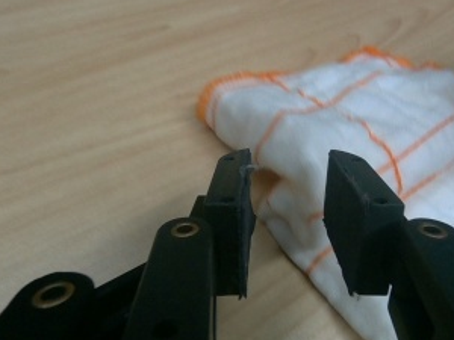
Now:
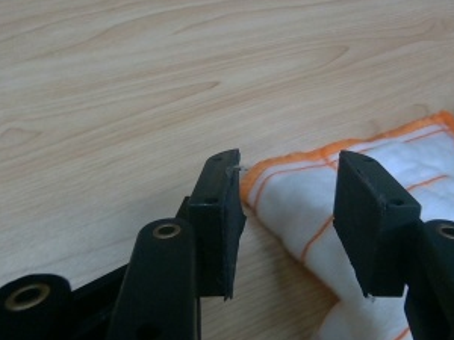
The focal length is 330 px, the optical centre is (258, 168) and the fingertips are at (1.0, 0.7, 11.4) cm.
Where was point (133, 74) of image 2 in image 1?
[90, 22]
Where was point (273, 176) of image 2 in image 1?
[223, 94]
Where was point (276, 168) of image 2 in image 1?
[226, 86]
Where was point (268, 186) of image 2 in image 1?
[220, 103]
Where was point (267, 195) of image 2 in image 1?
[220, 111]
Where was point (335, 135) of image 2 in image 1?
[276, 60]
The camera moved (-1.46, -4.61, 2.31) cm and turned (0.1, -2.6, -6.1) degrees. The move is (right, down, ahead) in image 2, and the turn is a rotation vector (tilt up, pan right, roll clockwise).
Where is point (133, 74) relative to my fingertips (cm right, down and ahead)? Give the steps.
Same point in image 1: (90, 22)
Lens distortion: small
Without the rotation = (90, 22) rotated by (-0.1, 2.6, 6.1) degrees = (124, 10)
Disparity in y = 10 - 74 = -64 px
Pixels from centre = 10 - 168 = -158 px
Depth = (focal length * move down - pixels from centre * move ahead) / disparity = (330 * (-4.61) - (-158) * 2.31) / (-64) = (-1521.3 - (-364.98)) / (-64) = -1156.32 / (-64) = 18.1 cm
Right of the camera = (x - centre x) * depth / focal length = (133 - 258) * 18.1 / 330 = -6.9 cm
Down from the camera = (y - centre y) * depth / focal length = (74 - 168) * 18.1 / 330 = -5.2 cm
From the fingertips = (right, down, depth) - fingertips = (-6.9, -5.2, 18.1) - (1.0, 0.7, 11.4) = (-7.9, -5.9, 6.7) cm
Would the fingertips close on that exact spot? no
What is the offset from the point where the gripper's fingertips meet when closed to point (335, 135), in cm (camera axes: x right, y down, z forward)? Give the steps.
Same point in image 1: (276, 60)
Lens distortion: small
Without the rotation = (276, 60) rotated by (-0.1, 2.6, 6.1) degrees = (302, 64)
Disparity in y = 64 - 135 = -71 px
Pixels from centre = 64 - 168 = -104 px
Depth = (focal length * move down - pixels from centre * move ahead) / disparity = (330 * (-4.61) - (-104) * 2.31) / (-71) = (-1521.3 - (-240.24)) / (-71) = -1281.06 / (-71) = 18.0 cm
Right of the camera = (x - centre x) * depth / focal length = (335 - 258) * 18.0 / 330 = 4.2 cm
Down from the camera = (y - centre y) * depth / focal length = (135 - 168) * 18.0 / 330 = -1.8 cm
From the fingertips = (right, down, depth) - fingertips = (4.2, -1.8, 18.0) - (1.0, 0.7, 11.4) = (3.2, -2.5, 6.6) cm
Would the fingertips close on that exact spot? no
